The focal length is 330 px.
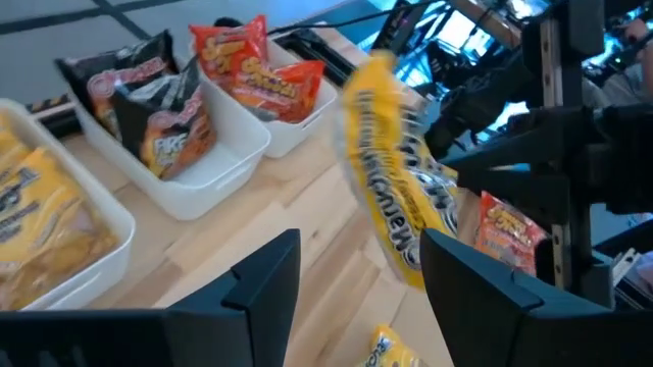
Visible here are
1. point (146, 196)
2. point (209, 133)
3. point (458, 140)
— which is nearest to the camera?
point (146, 196)

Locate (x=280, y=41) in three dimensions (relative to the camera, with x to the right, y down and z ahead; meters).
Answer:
(-0.100, -0.296, 0.667)

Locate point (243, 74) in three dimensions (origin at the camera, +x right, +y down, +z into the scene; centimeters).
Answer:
(-12.1, -15.8, 46.5)

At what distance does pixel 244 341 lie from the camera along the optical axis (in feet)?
0.185

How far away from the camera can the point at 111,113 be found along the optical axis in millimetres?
338

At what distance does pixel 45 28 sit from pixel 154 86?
5.528 ft

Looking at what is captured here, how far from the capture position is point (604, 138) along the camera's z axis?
0.185 metres

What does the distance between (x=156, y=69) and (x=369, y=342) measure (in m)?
0.403

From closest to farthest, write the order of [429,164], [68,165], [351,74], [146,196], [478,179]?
[429,164]
[478,179]
[68,165]
[146,196]
[351,74]

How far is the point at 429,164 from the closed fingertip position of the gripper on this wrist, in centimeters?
8.8

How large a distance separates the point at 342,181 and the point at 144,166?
0.908ft

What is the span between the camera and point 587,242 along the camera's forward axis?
19.7 cm

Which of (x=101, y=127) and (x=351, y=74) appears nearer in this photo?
(x=101, y=127)

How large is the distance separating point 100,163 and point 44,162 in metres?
0.101

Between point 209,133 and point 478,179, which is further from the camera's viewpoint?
point 209,133

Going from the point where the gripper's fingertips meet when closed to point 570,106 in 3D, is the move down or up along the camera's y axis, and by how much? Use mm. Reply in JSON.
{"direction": "up", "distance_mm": 66}

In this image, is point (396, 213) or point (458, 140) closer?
point (396, 213)

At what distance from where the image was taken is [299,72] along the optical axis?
490 mm

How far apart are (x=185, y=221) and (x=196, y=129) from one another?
0.109 metres

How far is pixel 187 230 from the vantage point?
38.3 cm

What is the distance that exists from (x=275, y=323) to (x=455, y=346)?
0.045 m

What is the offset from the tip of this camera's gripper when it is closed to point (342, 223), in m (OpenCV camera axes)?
(0.008, 0.033, 0.367)

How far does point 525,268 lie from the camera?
53.2 centimetres

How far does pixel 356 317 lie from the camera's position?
1.310 feet

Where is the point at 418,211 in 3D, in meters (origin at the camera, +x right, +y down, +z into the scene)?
(0.041, 0.011, 0.153)

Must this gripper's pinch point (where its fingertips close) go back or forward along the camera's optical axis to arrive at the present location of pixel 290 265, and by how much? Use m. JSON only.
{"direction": "back", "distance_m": 0.022}

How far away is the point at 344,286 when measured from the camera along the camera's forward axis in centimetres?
41.8
